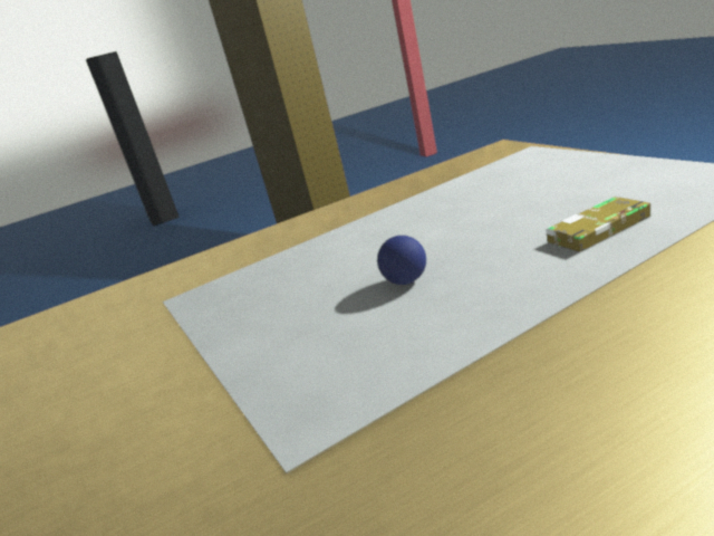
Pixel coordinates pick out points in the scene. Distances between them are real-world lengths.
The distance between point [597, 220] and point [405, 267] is 160 mm.
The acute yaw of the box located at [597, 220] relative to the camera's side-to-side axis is 28 degrees.
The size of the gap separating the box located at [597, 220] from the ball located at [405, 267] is 101 mm.
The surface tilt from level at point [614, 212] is 1 degree.
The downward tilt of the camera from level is 23 degrees.
